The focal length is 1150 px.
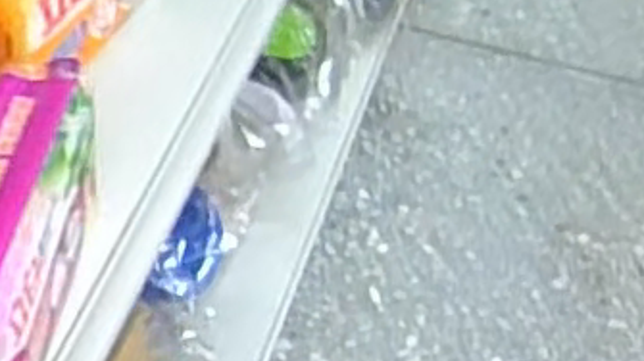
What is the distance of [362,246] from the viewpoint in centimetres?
126.7

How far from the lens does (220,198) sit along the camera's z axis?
0.926m

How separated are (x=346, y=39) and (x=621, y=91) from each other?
53.8 centimetres

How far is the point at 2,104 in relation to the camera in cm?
40.0

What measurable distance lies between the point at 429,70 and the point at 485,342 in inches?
16.24

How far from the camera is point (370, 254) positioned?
49.64 inches

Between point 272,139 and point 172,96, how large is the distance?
0.437 meters

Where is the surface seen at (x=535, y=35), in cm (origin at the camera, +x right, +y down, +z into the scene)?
(27.7, -18.9, 153.3)

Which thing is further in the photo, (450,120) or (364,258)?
(450,120)

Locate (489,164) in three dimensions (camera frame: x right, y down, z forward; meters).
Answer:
(0.195, -0.019, 1.376)

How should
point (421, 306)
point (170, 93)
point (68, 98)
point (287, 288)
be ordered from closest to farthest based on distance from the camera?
point (68, 98) → point (170, 93) → point (287, 288) → point (421, 306)

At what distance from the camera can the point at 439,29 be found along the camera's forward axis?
1.563 m

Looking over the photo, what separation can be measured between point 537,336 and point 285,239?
32.9 centimetres

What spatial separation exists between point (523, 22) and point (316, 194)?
57.2cm

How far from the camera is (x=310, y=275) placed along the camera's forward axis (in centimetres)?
123.4

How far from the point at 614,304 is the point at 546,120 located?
28.1 cm

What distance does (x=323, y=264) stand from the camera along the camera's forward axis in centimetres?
124.0

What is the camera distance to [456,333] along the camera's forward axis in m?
1.201

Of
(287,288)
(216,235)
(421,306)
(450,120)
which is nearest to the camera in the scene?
(216,235)

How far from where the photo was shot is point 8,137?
39.1 cm

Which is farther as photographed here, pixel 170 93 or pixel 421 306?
pixel 421 306

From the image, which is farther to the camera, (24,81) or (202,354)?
(202,354)

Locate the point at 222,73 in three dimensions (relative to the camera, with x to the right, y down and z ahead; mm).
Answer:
(-47, -51, 545)
